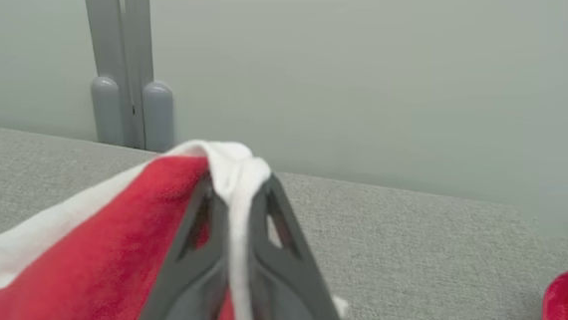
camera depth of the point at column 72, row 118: 67.2 centimeters.
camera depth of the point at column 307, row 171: 69.5 centimeters.
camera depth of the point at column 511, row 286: 30.5 centimeters.
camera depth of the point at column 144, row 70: 61.1 centimeters.
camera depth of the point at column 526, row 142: 62.8 centimeters.
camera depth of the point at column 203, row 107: 64.1 centimeters.
